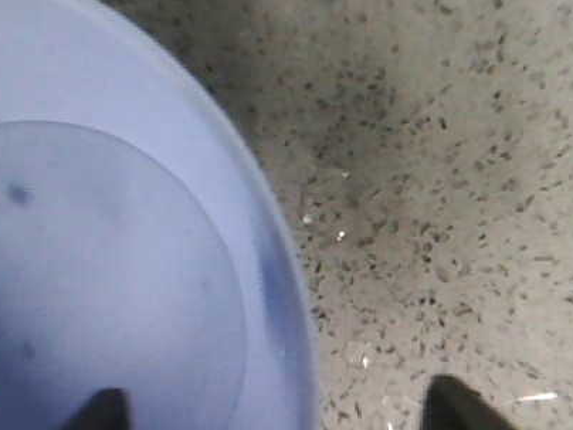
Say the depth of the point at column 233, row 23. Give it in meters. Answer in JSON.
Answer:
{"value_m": 0.184}
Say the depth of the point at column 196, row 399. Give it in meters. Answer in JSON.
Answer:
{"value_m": 0.172}
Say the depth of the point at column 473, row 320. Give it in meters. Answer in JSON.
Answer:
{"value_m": 0.175}
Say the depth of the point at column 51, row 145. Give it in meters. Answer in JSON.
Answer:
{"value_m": 0.178}
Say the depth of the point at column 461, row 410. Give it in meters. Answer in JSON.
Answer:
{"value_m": 0.099}
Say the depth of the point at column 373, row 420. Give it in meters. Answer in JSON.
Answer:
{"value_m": 0.177}
